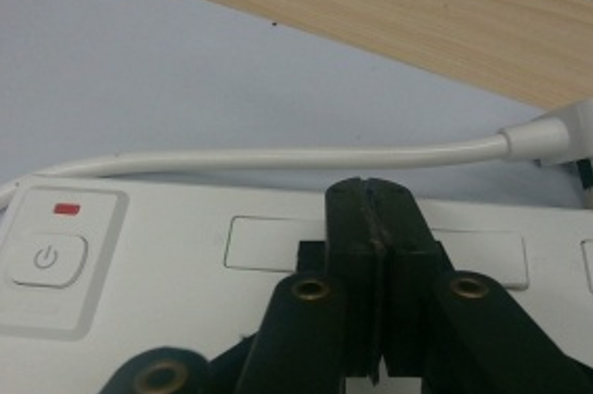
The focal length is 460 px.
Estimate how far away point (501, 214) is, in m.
0.116
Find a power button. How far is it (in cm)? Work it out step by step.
Pixel: (49, 258)
Endpoints: (11, 260), (84, 260)
Span in the image = 84 - 11 = 73 px
Real span ≈ 1.9 cm
Depth = focal length * real span / span in the image = 460 * 1.9 / 73 = 12.0 cm
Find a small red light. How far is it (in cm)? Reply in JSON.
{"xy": [68, 208], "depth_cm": 11.8}
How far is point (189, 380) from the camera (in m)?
0.058
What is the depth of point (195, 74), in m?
0.175
